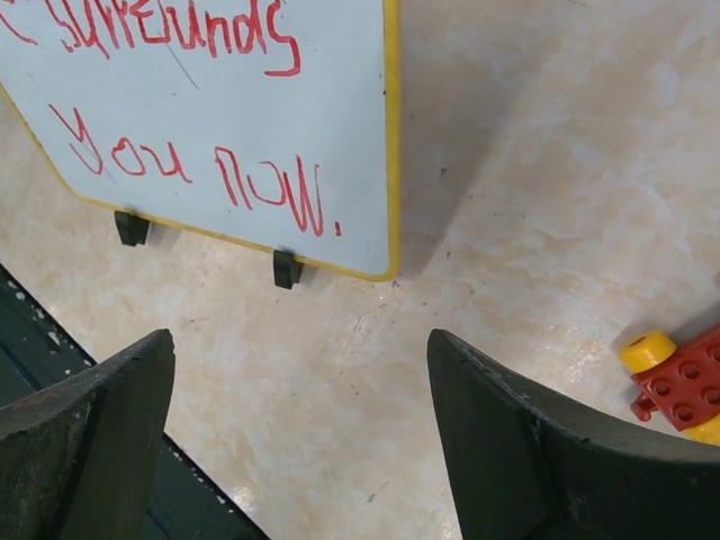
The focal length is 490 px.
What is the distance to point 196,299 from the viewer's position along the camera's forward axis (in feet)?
1.290

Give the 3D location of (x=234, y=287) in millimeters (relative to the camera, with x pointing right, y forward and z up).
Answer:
(-101, 383, -14)

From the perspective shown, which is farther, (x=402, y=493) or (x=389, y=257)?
(x=402, y=493)

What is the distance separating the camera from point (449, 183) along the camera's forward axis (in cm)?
33.6

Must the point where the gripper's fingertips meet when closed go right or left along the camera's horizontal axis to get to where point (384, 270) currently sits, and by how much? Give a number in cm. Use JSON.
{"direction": "right", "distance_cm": 3.2}

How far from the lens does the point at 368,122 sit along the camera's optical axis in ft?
0.760

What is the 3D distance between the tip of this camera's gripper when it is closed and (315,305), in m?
0.216

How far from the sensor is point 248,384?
0.379m

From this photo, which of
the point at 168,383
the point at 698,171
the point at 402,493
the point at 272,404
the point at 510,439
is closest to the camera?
the point at 510,439

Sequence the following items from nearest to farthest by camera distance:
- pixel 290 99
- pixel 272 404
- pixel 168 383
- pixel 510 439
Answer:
pixel 510 439 → pixel 168 383 → pixel 290 99 → pixel 272 404

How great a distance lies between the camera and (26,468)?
6.5 cm

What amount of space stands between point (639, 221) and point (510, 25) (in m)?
0.148

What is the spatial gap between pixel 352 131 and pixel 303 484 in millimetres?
266

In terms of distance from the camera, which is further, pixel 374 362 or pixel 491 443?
pixel 374 362

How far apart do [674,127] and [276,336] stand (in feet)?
0.954

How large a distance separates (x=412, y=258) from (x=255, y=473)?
20.9 centimetres

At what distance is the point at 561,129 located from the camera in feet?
1.037

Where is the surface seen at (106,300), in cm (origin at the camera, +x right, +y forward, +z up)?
(-23.1, 42.1, -2.8)

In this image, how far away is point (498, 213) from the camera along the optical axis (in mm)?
327

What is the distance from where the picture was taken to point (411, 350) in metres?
0.343

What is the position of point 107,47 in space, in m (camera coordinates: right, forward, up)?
(-0.141, 0.258, 0.124)

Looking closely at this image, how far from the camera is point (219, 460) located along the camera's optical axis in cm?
38.7

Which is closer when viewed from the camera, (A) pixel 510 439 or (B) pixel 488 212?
(A) pixel 510 439

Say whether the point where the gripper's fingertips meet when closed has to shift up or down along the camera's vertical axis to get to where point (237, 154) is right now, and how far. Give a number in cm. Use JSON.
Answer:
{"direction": "up", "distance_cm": 9.0}

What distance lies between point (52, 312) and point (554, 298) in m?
0.436

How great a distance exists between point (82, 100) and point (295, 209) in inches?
6.22

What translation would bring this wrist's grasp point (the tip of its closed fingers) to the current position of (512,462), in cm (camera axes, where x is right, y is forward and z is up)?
(4.5, -5.8, -1.3)
